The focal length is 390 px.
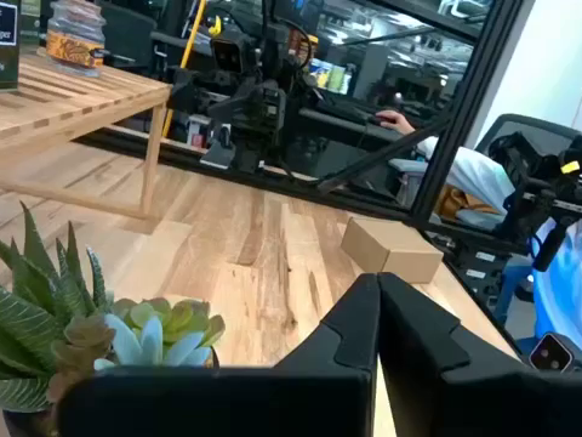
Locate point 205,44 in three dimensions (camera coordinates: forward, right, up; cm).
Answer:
(109.6, -22.9, 47.3)

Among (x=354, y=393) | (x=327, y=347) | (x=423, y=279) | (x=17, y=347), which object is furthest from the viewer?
(x=423, y=279)

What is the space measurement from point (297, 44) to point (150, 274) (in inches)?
16.16

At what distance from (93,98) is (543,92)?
2651mm

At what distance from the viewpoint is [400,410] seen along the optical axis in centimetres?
7.5

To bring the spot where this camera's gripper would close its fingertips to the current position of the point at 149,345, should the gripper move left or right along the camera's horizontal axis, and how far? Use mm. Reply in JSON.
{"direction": "left", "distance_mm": 89}

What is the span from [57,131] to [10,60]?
49 mm

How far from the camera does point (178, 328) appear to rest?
0.228m

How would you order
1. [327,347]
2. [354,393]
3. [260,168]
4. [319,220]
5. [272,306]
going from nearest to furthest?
[354,393] → [327,347] → [272,306] → [319,220] → [260,168]

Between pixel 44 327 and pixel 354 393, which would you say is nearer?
pixel 354 393

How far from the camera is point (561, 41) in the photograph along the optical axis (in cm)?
214.0

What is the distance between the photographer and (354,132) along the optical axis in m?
1.142

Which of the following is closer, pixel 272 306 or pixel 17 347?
pixel 17 347

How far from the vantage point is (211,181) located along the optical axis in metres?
0.724

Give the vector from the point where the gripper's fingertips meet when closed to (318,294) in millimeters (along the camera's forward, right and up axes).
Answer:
(351, 12, -68)

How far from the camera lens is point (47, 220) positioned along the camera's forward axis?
18.10 inches

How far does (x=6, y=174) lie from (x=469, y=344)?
0.623 metres

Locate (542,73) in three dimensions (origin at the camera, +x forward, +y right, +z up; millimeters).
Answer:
(2213, 1513, 875)

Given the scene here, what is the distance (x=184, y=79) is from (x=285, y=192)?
28.3 cm

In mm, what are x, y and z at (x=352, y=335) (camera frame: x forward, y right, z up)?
(67, 11, -20)

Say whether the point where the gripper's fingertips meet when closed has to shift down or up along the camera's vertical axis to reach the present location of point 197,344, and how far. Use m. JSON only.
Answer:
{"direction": "down", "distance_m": 0.044}

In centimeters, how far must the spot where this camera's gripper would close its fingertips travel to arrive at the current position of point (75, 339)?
13.3

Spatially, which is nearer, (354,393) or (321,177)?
(354,393)

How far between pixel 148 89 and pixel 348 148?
0.818 meters

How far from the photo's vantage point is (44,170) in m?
0.578

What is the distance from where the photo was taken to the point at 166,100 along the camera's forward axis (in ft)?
1.565

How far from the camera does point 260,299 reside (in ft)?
1.382
